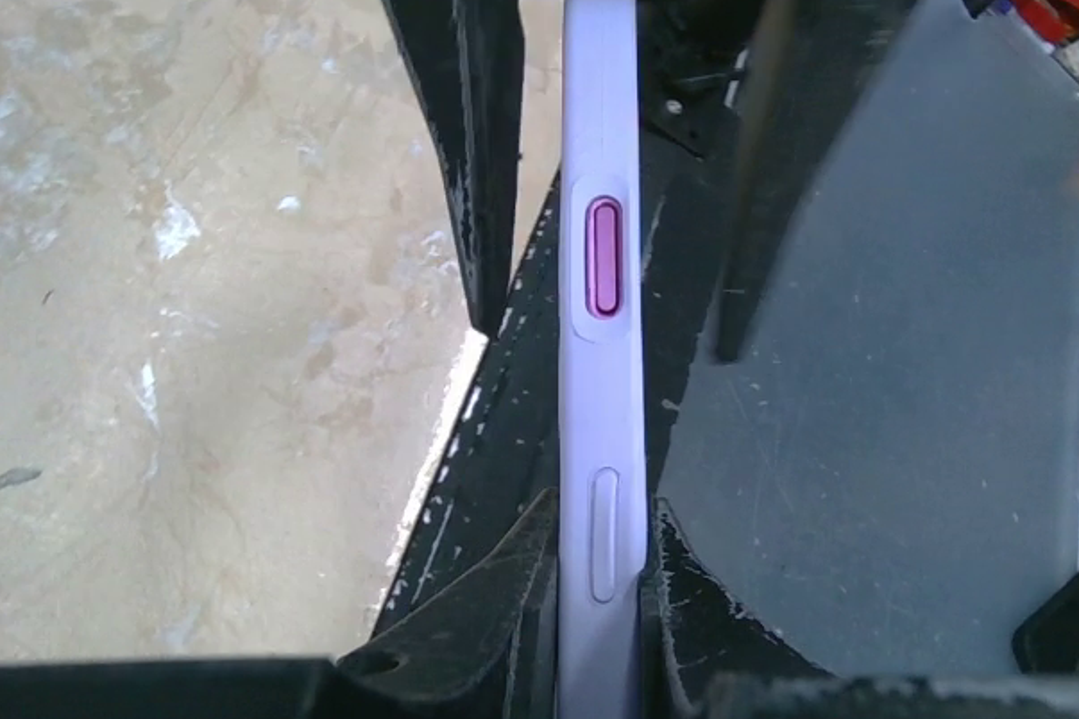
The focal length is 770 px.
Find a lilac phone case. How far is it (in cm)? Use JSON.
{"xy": [602, 458], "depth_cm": 10.8}
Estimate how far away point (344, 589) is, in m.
0.32
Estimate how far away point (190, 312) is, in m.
0.31
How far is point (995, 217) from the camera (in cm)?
66.0
